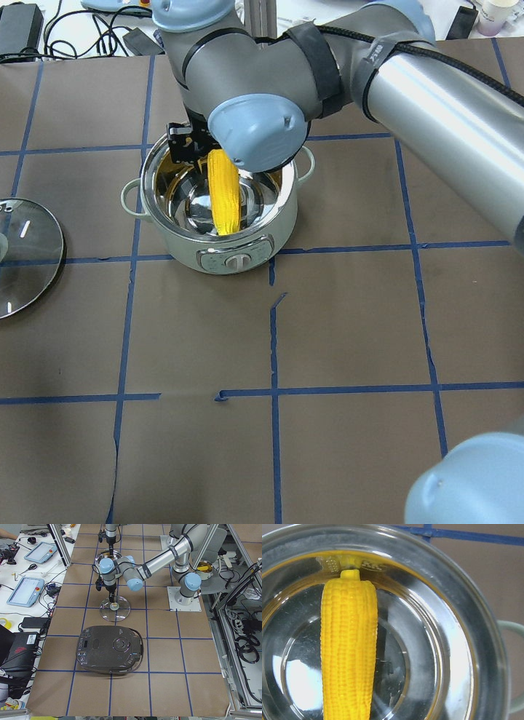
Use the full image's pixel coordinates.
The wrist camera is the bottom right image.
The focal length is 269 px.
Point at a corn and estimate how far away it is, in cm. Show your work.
Position in the image: (349, 674)
Edge pixels: (321, 667), (375, 668)
Size in pixels = √((375 - 321)² + (668 - 667)²) = 54 px
Real size ≈ 4.6 cm
Distance from the camera = focal length × real size / size in pixels = 269 × 4.6 / 54 = 22.9 cm
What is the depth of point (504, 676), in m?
0.189
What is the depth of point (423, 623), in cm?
25.9
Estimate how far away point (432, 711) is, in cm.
25.6
